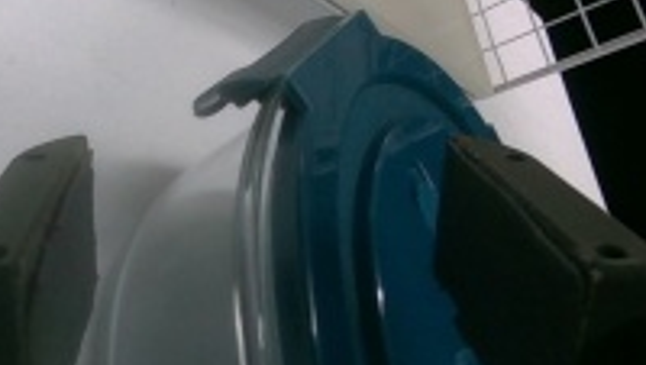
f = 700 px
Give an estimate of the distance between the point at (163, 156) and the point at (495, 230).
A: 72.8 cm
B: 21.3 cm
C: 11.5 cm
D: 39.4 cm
C
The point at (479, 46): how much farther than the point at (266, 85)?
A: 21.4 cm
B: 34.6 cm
B
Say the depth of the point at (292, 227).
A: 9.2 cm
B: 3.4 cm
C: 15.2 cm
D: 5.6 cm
A
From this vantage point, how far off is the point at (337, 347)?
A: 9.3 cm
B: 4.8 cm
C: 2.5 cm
A
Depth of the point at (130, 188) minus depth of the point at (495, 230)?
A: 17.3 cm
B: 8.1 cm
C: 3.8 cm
B
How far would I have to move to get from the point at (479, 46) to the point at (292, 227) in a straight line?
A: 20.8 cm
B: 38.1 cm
B
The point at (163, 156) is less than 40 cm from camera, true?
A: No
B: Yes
B
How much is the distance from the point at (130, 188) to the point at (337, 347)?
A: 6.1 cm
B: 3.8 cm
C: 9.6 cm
C
